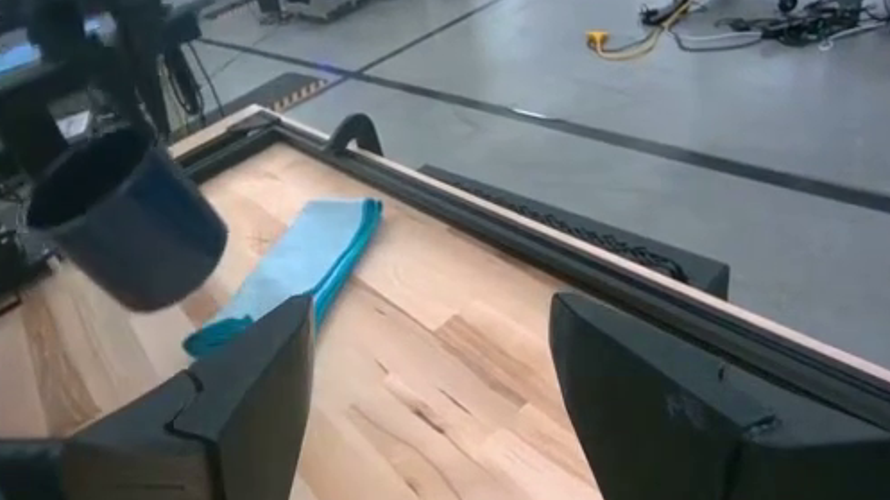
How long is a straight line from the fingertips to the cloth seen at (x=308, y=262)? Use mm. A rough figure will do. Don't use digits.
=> four hundred fifteen millimetres
